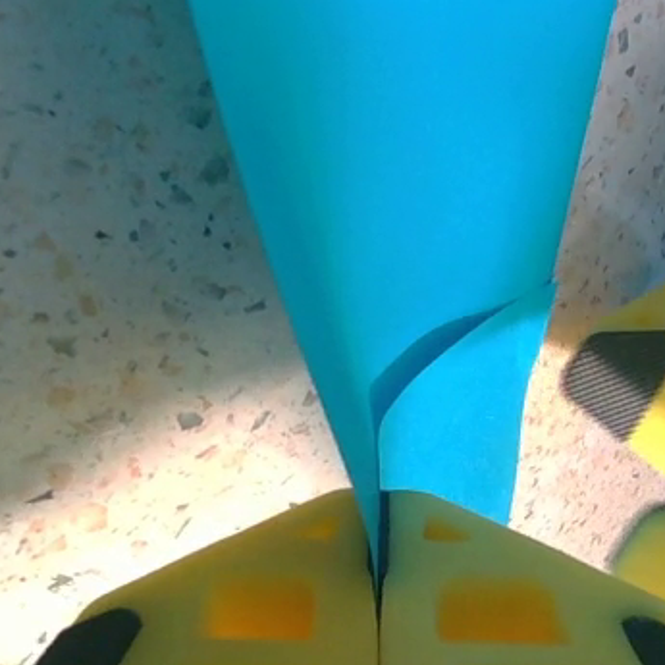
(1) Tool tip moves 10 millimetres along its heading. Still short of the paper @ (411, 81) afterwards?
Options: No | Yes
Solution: Yes
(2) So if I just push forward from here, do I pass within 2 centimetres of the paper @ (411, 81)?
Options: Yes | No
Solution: No
